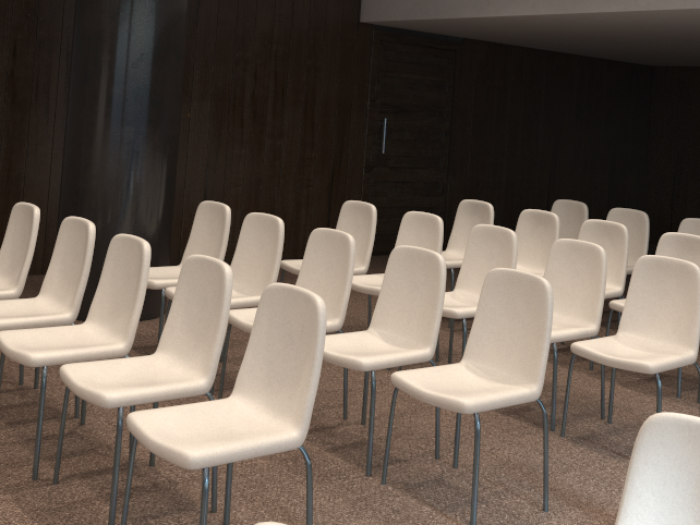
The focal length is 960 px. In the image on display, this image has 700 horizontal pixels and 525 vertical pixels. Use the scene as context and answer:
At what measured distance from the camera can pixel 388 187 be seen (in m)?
10.4

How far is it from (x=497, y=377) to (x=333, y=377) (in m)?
1.70

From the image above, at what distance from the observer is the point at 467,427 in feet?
16.4

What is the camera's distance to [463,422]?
507cm

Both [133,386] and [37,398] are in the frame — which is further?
[37,398]

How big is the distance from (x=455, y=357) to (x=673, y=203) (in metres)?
7.91

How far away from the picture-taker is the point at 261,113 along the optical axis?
29.8ft

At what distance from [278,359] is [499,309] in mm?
1188

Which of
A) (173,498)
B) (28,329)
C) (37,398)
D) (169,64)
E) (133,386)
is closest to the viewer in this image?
(133,386)

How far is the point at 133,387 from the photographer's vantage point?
359cm

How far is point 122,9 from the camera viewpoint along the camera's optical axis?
20.3ft

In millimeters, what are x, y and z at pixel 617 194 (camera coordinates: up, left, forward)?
(928, -3625, 13085)

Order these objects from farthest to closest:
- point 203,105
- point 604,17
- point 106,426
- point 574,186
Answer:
point 574,186
point 203,105
point 604,17
point 106,426

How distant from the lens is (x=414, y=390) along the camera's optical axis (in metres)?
3.92

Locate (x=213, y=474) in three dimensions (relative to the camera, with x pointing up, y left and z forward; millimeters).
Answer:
(-769, 510, 3753)

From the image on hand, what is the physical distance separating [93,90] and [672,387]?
13.5 feet

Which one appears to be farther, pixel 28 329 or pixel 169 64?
pixel 169 64

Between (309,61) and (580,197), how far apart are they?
4.81 meters

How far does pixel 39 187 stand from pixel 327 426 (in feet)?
13.4

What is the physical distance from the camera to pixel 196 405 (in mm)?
3434

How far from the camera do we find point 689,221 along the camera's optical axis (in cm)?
744

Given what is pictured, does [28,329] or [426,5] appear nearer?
[28,329]

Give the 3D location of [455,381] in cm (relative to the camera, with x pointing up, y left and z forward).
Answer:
(-47, -43, 407)
